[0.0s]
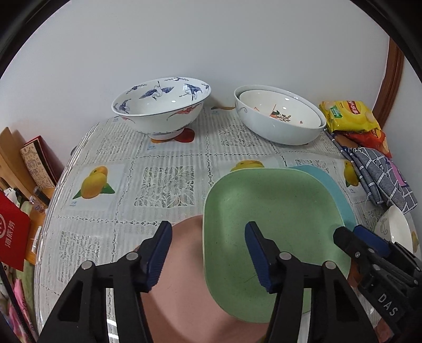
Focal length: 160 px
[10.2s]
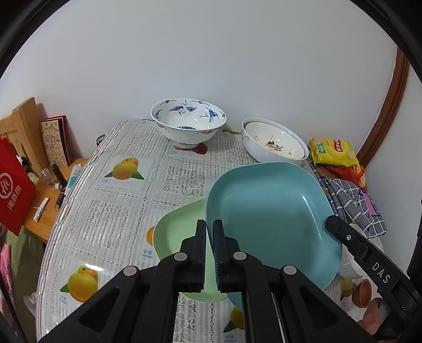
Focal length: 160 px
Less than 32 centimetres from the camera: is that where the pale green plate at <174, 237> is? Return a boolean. true
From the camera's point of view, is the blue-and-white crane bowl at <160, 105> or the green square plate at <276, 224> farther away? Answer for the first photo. the blue-and-white crane bowl
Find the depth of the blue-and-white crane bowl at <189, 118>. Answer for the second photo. roughly 42.8 centimetres
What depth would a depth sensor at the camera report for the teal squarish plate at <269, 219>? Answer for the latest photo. roughly 15.4 centimetres
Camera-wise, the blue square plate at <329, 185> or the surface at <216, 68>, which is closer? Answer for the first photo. the blue square plate at <329, 185>
